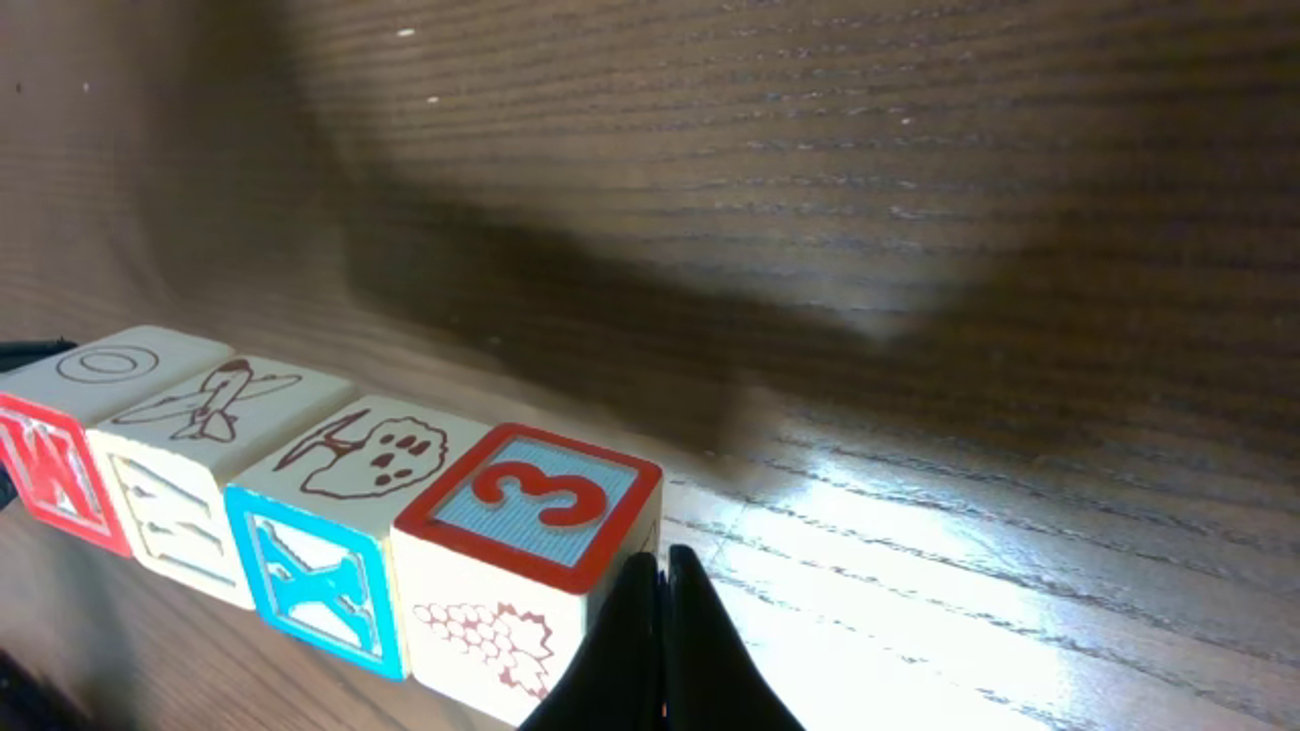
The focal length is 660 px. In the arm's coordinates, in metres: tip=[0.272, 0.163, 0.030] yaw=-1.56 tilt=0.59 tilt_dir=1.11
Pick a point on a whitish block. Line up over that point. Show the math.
Whitish block: pixel (61, 394)
Going straight down, the gripper lands at: (751, 510)
Offset right in the image ≈ -0.107 m
Offset up in the image ≈ 0.023 m
Image right, in the arm's axes = (cos(yaw), sin(yaw)) = (cos(-1.56), sin(-1.56)) = (0.011, -1.000)
Image up, in the arm's axes = (-sin(yaw), cos(yaw)) = (1.000, 0.011)
Move = offset right · image right + offset up · image up = -0.107 · (0.011, -1.000) + 0.023 · (1.000, 0.011) = (0.022, 0.107) m
New position = tip + move = (0.272, 0.163) + (0.022, 0.107) = (0.294, 0.270) m
Distance to move = √(0.022² + 0.107²) = 0.109 m
Lined up already (within 0.02 m)? 0.109 ≥ 0.02, so no
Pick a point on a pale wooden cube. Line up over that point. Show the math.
Pale wooden cube: pixel (516, 537)
Going straight down, the gripper lands at: (751, 510)
Offset right in the image ≈ -0.013 m
Offset up in the image ≈ 0.012 m, ignoring height (the point only appears below the landing spot because of the viewpoint)
Image right, in the arm's axes = (cos(yaw), sin(yaw)) = (cos(-1.56), sin(-1.56)) = (0.011, -1.000)
Image up, in the arm's axes = (-sin(yaw), cos(yaw)) = (1.000, 0.011)
Move = offset right · image right + offset up · image up = -0.013 · (0.011, -1.000) + 0.012 · (1.000, 0.011) = (0.012, 0.013) m
New position = tip + move = (0.272, 0.163) + (0.012, 0.013) = (0.284, 0.176) m
Distance to move = √(0.012² + 0.013²) = 0.018 m
Lined up already (within 0.02 m)? 0.018 < 0.02, so yes
